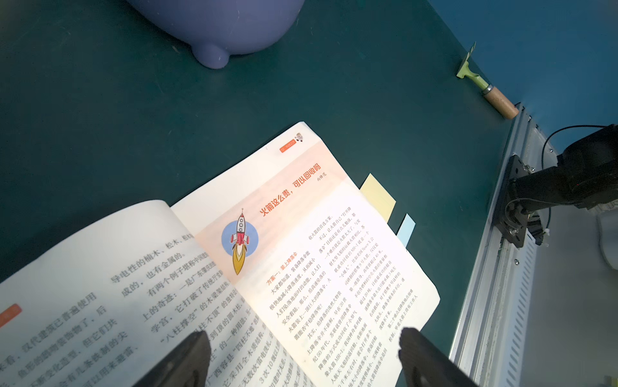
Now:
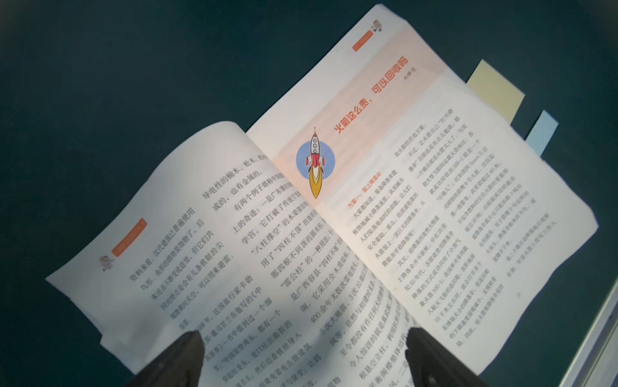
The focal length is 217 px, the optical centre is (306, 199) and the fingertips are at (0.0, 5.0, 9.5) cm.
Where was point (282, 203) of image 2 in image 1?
[202, 286]
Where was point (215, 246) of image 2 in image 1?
[116, 336]
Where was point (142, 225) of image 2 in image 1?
[13, 312]
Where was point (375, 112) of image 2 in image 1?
[295, 202]
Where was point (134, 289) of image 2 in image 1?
out of view
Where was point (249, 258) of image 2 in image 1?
[157, 348]
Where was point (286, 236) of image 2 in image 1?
[203, 321]
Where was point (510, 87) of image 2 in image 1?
[387, 195]
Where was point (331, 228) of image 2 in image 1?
[248, 307]
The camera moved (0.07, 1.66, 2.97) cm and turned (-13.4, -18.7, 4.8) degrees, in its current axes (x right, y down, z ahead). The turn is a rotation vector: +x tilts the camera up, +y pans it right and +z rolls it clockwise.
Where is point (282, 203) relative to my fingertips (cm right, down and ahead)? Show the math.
Same point in image 1: (202, 286)
Lens distortion: small, but non-square pixels can throw off triangulation
Depth ≈ 14.2 cm
Right of the camera = (x - centre x) * depth / focal length = (282 - 306) * 14.2 / 217 = -1.6 cm
Down from the camera = (y - centre y) * depth / focal length = (203 - 199) * 14.2 / 217 = 0.3 cm
From the fingertips = (right, down, depth) - fingertips = (-1.6, 0.3, 14.2) - (0.0, 5.0, 9.5) = (-1.6, -4.7, 4.7) cm
Between the fingers? no
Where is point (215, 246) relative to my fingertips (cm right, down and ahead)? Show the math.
Same point in image 1: (116, 336)
Lens distortion: small, but non-square pixels can throw off triangulation
Depth ≈ 13.7 cm
Right of the camera ≈ -5.7 cm
Down from the camera ≈ 2.8 cm
From the fingertips = (right, down, depth) - fingertips = (-5.7, 2.8, 13.7) - (0.0, 5.0, 9.5) = (-5.7, -2.2, 4.2) cm
Between the fingers? no
